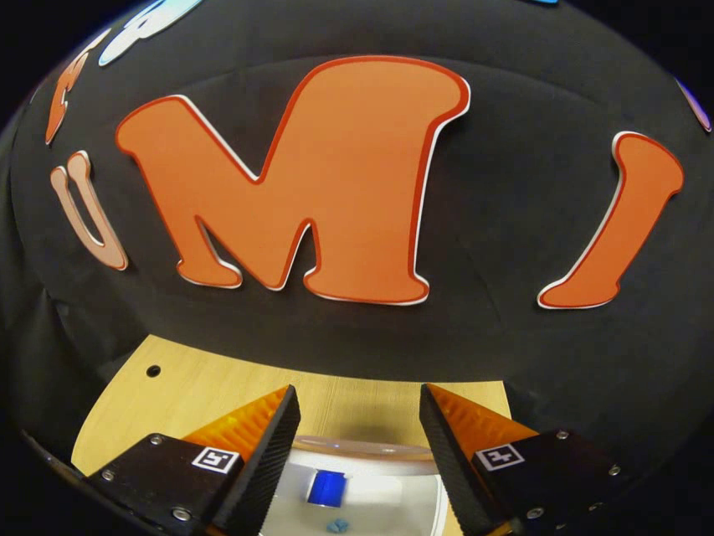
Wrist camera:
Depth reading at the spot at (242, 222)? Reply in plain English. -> Looks like 0.260 m.
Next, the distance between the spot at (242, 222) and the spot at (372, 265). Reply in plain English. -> Just about 0.145 m.
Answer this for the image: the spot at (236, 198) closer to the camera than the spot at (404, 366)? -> Yes.
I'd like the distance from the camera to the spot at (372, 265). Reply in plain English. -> 0.276 m.
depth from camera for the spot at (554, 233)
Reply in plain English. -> Roughly 0.215 m.
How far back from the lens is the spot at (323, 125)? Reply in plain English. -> That's 0.180 m.
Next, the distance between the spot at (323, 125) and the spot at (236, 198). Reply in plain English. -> Approximately 0.119 m.
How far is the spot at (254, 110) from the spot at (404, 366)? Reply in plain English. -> Around 0.506 m, point to point.
